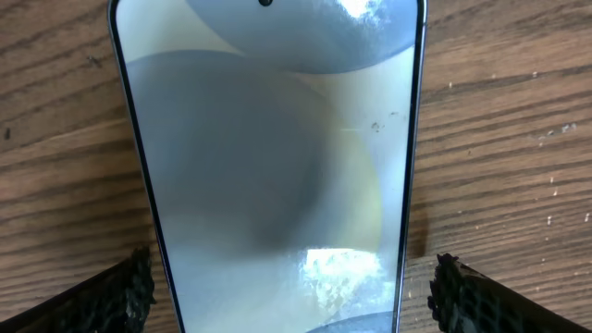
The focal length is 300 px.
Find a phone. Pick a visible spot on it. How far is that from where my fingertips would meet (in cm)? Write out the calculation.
Where the fingertips would meet: at (293, 273), depth ≈ 9.5 cm
Phone: at (272, 83), depth ≈ 7.7 cm
Forward = object depth - fingertip depth = 7.7 - 9.5 = -1.8 cm
Right of the fingertips ≈ -0.5 cm
Down from the fingertips ≈ -5.5 cm
Distance = sqrt(forward^2 + right^2 + down^2) = sqrt((-1.8)^2 + (-0.5)^2 + (-5.5)^2) = 5.8 cm
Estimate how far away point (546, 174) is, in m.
0.10
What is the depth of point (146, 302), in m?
0.09
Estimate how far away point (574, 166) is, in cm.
9.5
